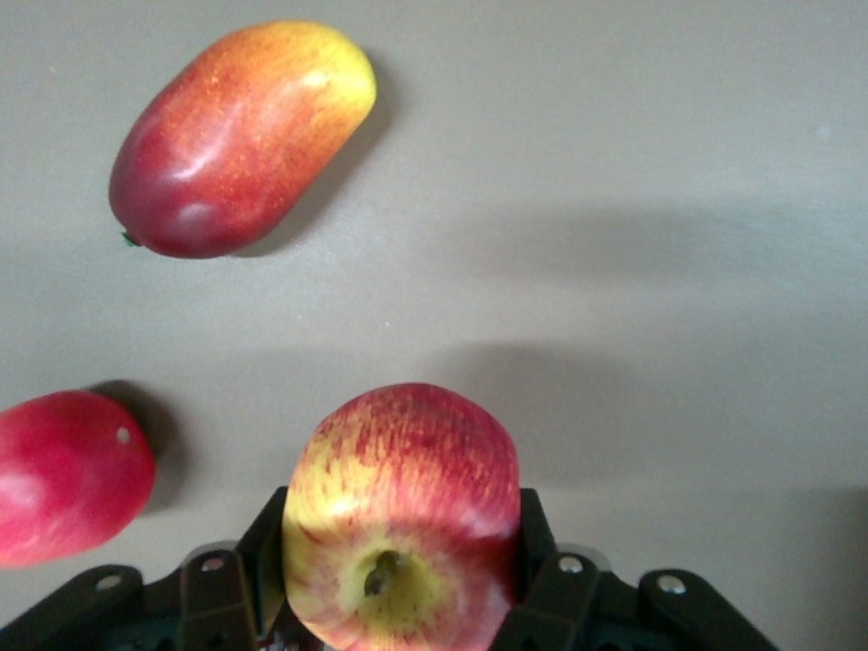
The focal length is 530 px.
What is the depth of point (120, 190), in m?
0.204
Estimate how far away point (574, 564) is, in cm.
11.4
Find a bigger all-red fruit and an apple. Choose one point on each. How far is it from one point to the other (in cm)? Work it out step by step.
Bigger all-red fruit: at (61, 475), depth ≈ 21.3 cm
Apple: at (400, 503), depth ≈ 12.0 cm
Gap across the image ≈ 14.7 cm
Depth gap = 21.3 − 12.0 = 9.3 cm
Total distance = √(gap across the image² + depth gap²) = √(14.7² + 9.3²) = 17.4 cm
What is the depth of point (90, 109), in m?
0.249
